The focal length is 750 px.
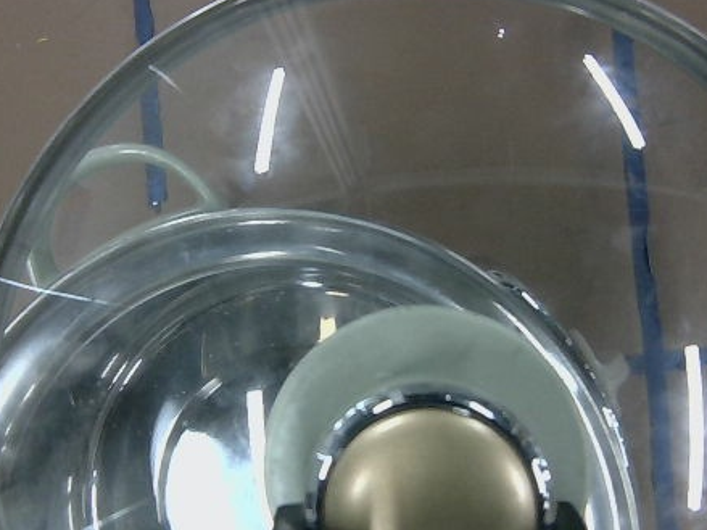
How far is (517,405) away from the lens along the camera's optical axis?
16.0cm

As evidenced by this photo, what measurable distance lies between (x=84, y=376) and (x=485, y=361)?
5.07 inches

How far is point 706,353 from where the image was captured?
0.367 meters

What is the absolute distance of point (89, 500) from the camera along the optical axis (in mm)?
229

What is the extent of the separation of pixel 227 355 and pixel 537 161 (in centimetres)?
19.7

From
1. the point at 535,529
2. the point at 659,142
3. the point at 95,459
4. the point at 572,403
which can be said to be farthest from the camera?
the point at 659,142

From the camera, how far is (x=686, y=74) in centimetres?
19.2

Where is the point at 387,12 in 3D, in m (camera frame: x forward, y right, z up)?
(0.368, 0.017, 0.124)

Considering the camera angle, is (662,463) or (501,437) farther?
(662,463)

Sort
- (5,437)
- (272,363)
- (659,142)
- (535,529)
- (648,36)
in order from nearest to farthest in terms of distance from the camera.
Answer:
(535,529) < (648,36) < (5,437) < (272,363) < (659,142)

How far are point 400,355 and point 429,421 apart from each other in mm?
23

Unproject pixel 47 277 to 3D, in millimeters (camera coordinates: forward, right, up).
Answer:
(211, -85, -4)

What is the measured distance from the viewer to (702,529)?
36.3 cm

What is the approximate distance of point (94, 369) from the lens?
22.9cm

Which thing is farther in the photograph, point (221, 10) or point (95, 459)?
point (95, 459)

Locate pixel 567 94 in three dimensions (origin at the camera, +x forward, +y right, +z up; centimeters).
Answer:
(36.2, 10.4, 8.3)

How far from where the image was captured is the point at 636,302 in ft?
1.211

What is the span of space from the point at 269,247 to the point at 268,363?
45mm

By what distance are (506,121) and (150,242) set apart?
21.1 centimetres

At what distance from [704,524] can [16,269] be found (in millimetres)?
333

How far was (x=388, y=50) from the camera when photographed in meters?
0.372

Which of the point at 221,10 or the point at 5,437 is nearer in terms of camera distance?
the point at 221,10

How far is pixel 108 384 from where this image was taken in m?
0.234
